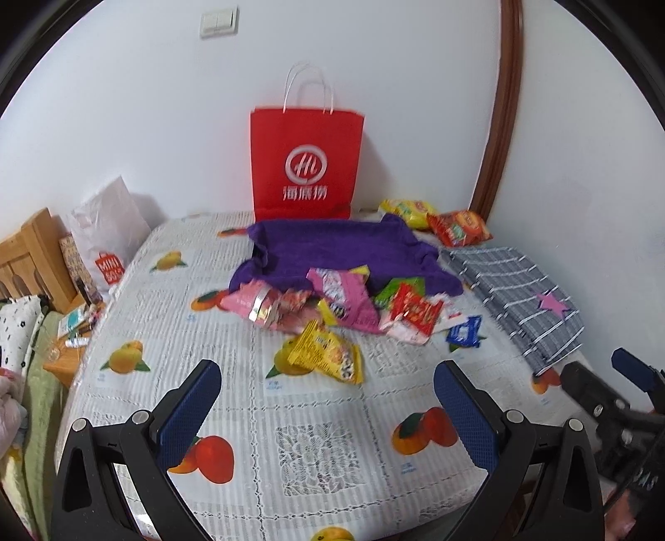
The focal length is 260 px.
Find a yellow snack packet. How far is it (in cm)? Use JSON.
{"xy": [319, 350], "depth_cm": 27.3}
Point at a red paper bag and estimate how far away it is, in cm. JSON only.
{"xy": [306, 152], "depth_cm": 46.5}
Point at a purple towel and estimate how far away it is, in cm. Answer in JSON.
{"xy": [287, 246], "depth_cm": 50.5}
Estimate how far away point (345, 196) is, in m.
0.556
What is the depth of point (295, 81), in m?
0.444
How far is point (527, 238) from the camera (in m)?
0.580
